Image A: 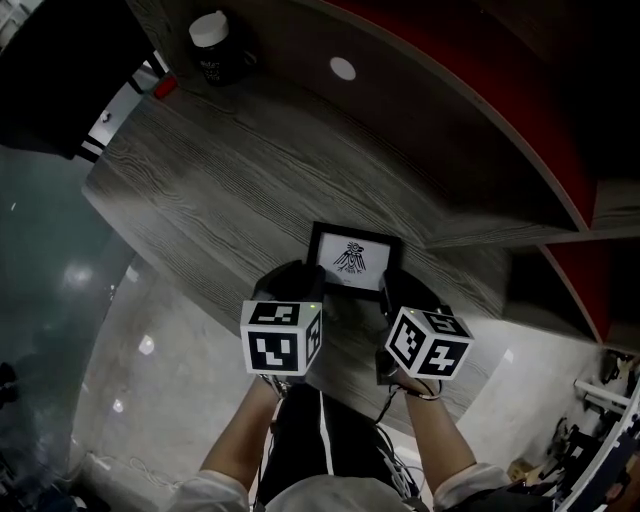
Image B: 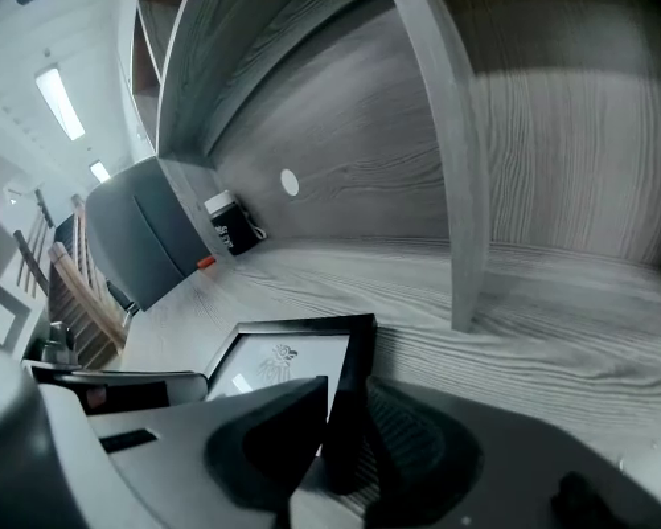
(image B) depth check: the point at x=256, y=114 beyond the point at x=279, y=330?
yes
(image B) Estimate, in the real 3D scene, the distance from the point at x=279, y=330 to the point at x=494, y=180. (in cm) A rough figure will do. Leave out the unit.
24
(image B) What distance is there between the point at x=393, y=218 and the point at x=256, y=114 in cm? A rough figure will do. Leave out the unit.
29
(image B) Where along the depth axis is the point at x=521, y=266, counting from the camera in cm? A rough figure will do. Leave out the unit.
13
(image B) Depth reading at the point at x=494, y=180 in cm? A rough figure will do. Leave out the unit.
15
